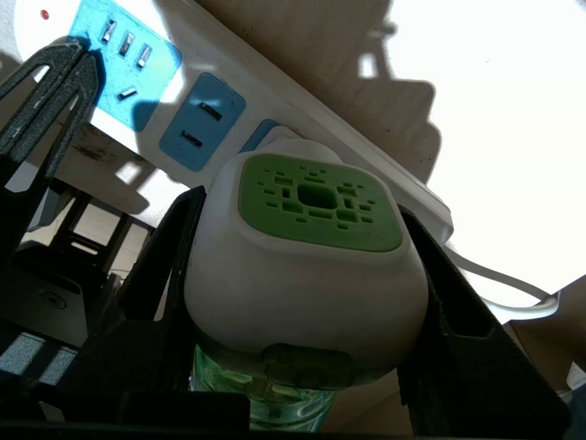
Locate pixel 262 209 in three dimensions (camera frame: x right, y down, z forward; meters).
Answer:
(-0.006, -0.002, 0.081)

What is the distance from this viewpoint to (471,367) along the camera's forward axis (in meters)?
0.069

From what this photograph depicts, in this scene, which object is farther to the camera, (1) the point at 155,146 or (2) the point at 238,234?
(1) the point at 155,146

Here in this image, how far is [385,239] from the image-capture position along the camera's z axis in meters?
0.082

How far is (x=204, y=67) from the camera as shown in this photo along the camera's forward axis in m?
0.124

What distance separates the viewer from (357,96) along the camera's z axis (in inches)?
6.89

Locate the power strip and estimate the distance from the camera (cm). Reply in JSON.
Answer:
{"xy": [210, 115], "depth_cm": 13.3}

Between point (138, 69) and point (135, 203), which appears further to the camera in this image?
point (135, 203)

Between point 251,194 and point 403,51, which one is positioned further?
point 403,51

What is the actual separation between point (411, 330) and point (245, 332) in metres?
0.033

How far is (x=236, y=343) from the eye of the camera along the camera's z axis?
7.5cm

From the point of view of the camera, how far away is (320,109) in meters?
0.145

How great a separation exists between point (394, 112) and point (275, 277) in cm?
13.1

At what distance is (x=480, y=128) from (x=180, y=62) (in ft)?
0.449

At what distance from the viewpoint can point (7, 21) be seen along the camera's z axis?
152 millimetres

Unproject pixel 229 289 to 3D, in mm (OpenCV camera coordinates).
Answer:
(-12, 13, 73)

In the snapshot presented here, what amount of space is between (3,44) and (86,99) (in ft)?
0.237

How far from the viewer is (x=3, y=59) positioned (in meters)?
0.161
